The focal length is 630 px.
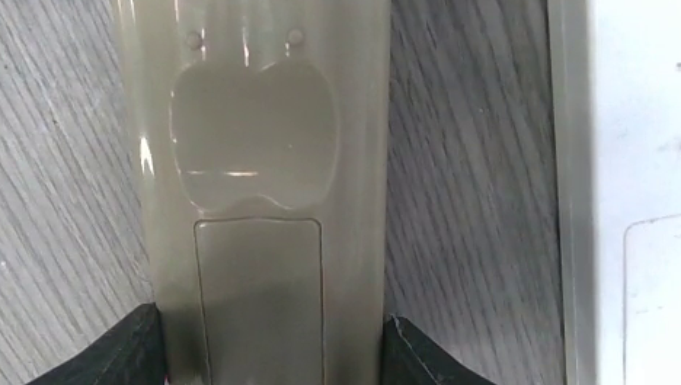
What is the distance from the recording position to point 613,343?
0.134 metres

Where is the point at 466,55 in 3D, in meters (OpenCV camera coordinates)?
(0.025, -0.027, 0.133)

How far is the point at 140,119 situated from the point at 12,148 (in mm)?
41

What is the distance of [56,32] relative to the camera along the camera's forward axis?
0.125 metres

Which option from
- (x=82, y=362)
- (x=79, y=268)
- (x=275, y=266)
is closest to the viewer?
(x=82, y=362)

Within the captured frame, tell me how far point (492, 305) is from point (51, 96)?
0.364 ft

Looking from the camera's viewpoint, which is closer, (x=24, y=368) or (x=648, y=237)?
(x=648, y=237)

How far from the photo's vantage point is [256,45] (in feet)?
0.353

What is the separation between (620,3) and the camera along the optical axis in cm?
11.1

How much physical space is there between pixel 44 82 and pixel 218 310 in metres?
0.060

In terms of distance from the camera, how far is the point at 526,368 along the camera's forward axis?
16.0 cm

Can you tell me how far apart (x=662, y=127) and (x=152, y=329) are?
0.103 metres

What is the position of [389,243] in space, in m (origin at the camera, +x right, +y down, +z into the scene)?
(0.011, 0.012, 0.146)

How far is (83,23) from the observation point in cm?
12.5

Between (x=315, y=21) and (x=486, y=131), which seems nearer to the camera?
(x=315, y=21)

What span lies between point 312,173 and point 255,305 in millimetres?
29

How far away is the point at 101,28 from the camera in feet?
0.412

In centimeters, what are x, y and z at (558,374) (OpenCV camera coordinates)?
(5.5, 4.7, 16.2)

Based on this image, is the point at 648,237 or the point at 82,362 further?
the point at 648,237

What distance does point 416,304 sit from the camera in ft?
0.499

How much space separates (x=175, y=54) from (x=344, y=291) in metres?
0.054

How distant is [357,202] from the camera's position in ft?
0.387

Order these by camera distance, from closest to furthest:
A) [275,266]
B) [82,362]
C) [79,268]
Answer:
[82,362] < [275,266] < [79,268]
